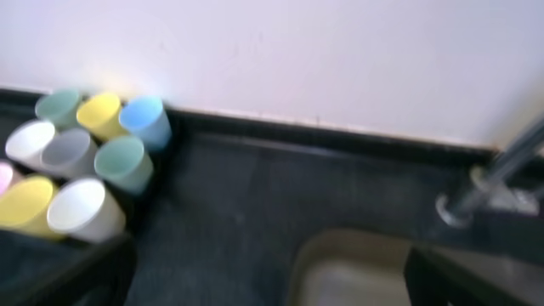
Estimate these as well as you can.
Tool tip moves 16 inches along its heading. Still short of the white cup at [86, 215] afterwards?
No
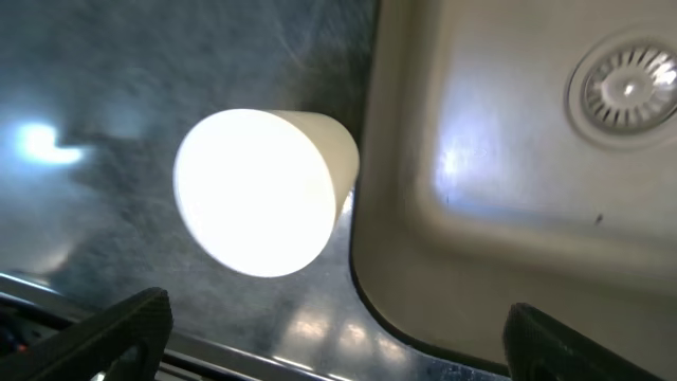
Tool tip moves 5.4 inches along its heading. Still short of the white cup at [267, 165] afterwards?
No
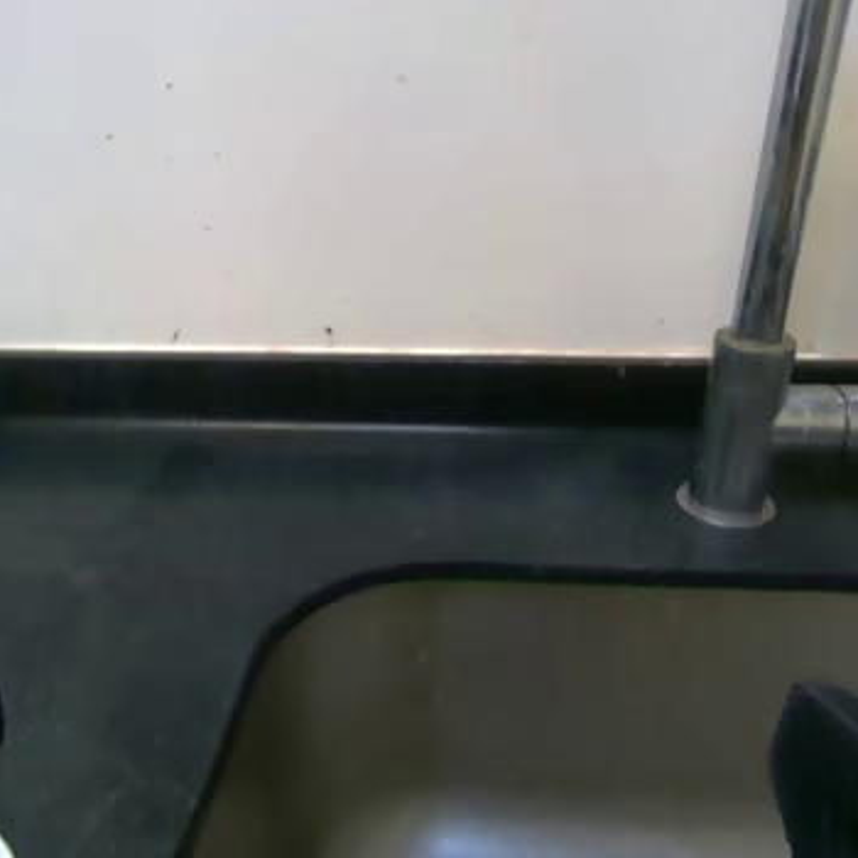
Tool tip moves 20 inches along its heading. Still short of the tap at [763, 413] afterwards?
No
